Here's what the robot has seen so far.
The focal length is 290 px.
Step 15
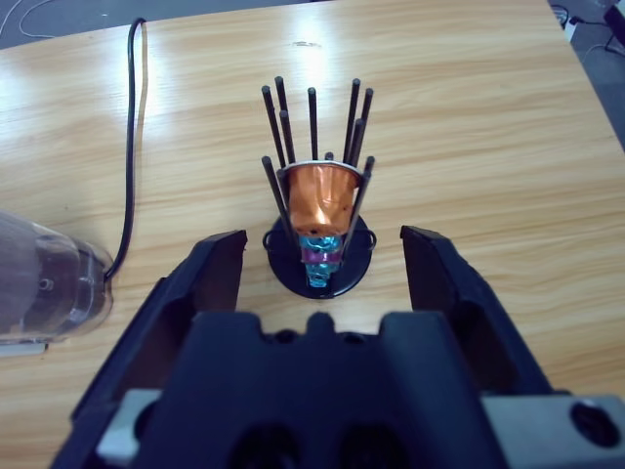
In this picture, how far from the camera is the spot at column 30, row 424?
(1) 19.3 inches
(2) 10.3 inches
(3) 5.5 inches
2
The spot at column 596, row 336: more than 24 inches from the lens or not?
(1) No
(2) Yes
1
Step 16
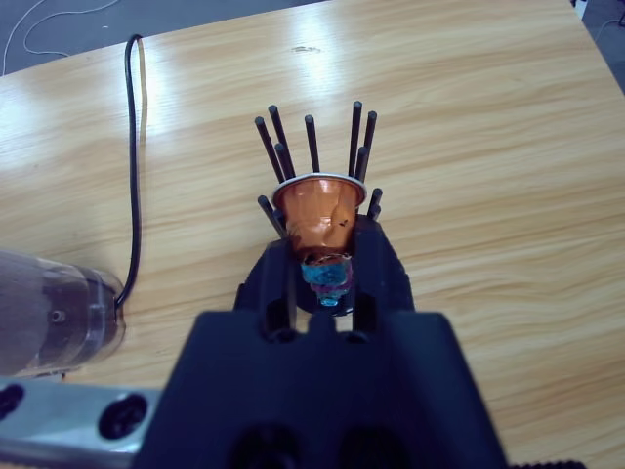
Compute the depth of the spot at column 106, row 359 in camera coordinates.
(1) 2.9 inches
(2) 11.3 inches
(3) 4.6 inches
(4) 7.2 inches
2
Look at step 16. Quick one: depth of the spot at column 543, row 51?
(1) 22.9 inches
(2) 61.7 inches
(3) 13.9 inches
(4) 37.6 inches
3
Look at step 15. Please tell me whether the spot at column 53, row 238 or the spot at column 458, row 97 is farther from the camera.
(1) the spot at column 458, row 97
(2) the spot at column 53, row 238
1
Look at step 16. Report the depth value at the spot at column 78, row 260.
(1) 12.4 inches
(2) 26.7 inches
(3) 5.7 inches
1
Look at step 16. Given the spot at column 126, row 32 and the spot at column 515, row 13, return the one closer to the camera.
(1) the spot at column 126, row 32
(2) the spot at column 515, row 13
2
